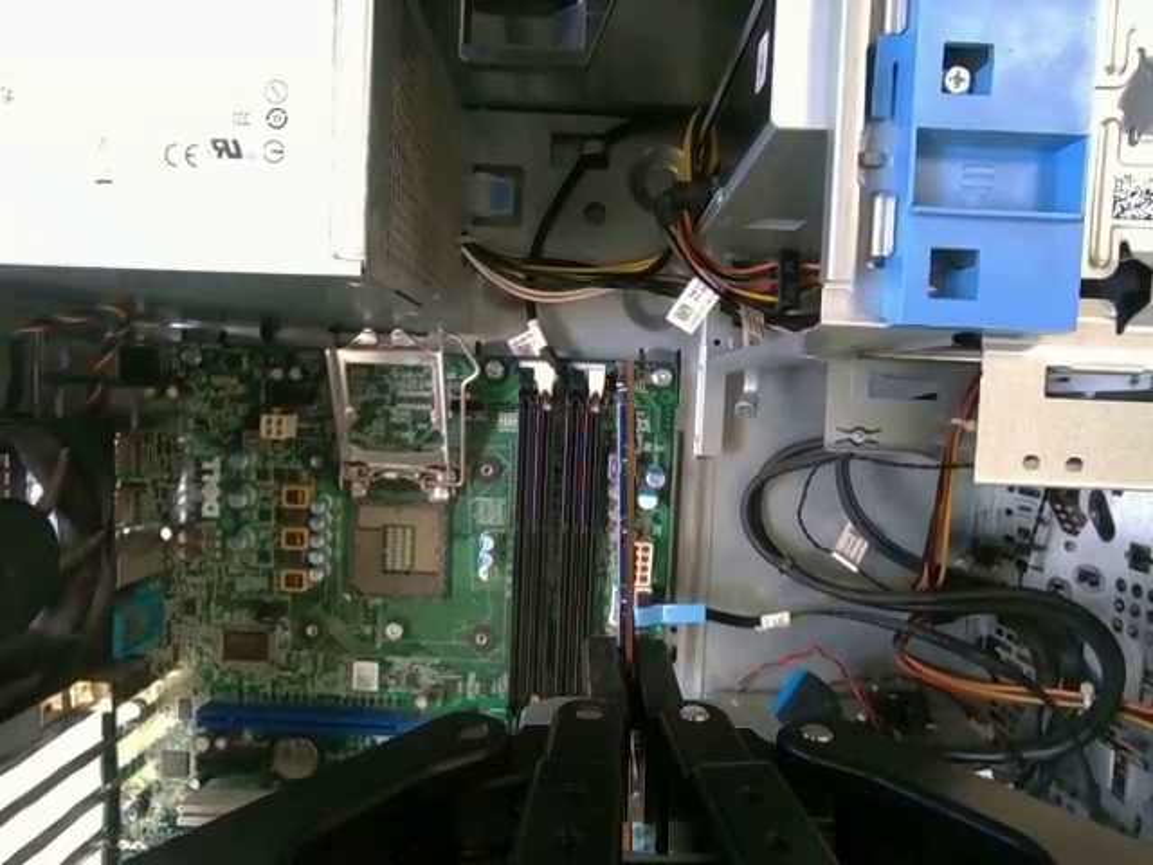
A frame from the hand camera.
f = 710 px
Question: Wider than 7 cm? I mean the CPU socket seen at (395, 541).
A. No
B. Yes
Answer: A.

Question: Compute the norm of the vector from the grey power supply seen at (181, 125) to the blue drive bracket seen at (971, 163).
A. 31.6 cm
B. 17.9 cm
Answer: B.

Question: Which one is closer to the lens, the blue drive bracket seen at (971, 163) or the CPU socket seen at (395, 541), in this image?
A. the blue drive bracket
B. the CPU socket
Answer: A.

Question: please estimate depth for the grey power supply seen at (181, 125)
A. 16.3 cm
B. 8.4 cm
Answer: A.

